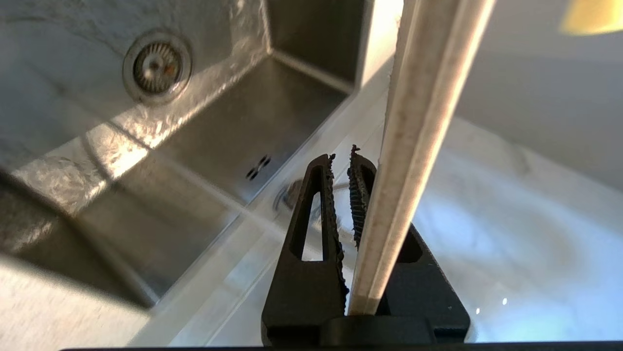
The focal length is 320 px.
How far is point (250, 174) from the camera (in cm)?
51.7
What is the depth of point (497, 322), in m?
0.497
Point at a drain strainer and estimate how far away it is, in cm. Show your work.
Position in the image: (156, 62)
Edges: (156, 31), (156, 104)
Apparent size = 104 - 31 = 73 px
Real size: about 10.8 cm
Distance = focal length * real size / apparent size = 320 * 10.8 / 73 = 47.3 cm
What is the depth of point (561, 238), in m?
0.573
